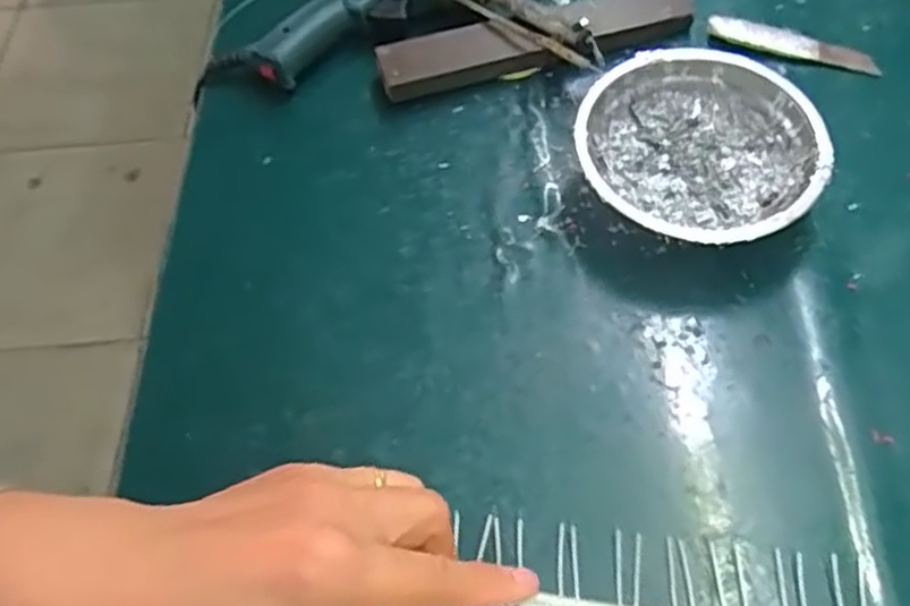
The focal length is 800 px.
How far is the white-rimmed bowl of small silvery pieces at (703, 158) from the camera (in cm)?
42.7
